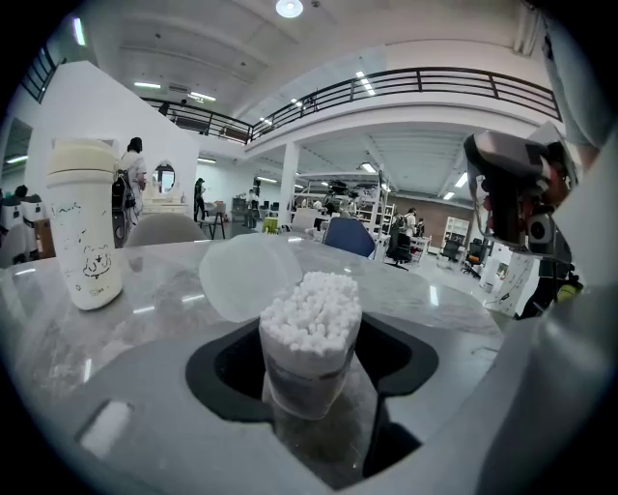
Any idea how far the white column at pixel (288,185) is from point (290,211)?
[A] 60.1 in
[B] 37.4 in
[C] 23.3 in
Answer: [C]
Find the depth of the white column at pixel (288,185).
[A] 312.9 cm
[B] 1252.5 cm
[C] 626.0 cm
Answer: [A]
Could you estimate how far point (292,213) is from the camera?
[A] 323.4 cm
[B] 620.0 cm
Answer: [A]
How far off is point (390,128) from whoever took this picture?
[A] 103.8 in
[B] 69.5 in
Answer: [B]
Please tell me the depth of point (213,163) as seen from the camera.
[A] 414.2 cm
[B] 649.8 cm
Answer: [A]
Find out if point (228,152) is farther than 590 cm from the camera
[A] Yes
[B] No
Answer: [B]
